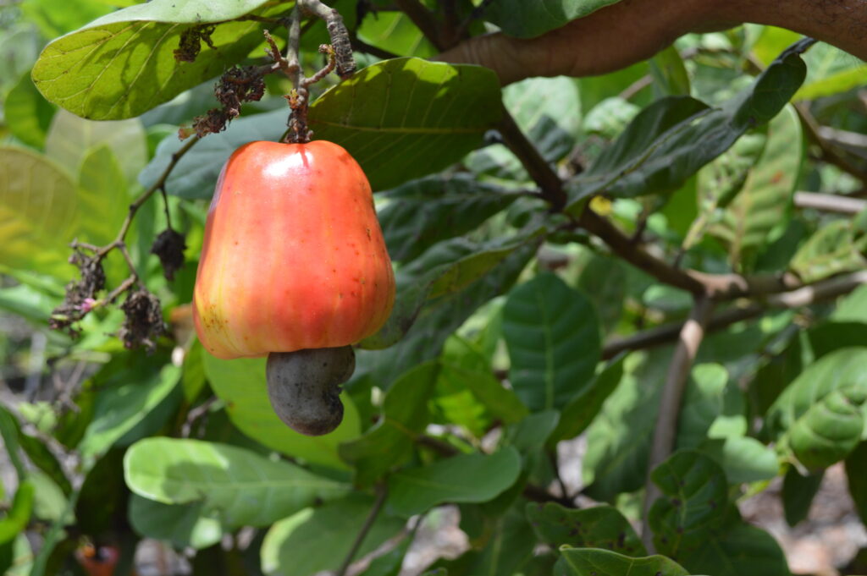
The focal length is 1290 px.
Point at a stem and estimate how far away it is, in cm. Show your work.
Position in the image: (673, 401)
Edge pixels: (648, 551), (700, 295)
Size in pixels = sqrt((700 - 648)**2 + (551 - 295)**2) = 261 px
Physical size ~ 12.0 cm
Distance from the camera = focal length * physical size / size in pixels = 1290 * 12.0 / 261 = 59.3 cm
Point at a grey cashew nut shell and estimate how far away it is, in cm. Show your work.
Position in the image: (310, 387)
Edge pixels: (291, 428), (327, 348)
Size in pixels = sqrt((327 - 291)**2 + (428 - 348)**2) = 88 px
Physical size ~ 2.7 cm
Distance from the camera = focal length * physical size / size in pixels = 1290 * 2.7 / 88 = 39.6 cm
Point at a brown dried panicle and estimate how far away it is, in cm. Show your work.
Position in the image: (79, 292)
Edge pixels: (64, 329), (95, 255)
Size in pixels = sqrt((95 - 64)**2 + (329 - 255)**2) = 80 px
Physical size ~ 3.0 cm
Distance from the camera = focal length * physical size / size in pixels = 1290 * 3.0 / 80 = 48.4 cm
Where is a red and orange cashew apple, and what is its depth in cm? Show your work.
Position in the image: (294, 273)
Edge pixels: (286, 145), (301, 431)
Size in pixels = sqrt((301 - 286)**2 + (431 - 145)**2) = 286 px
Physical size ~ 8.7 cm
Distance from the camera = focal length * physical size / size in pixels = 1290 * 8.7 / 286 = 39.2 cm
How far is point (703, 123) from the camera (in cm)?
47.9
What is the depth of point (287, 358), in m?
0.40
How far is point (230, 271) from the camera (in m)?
0.39
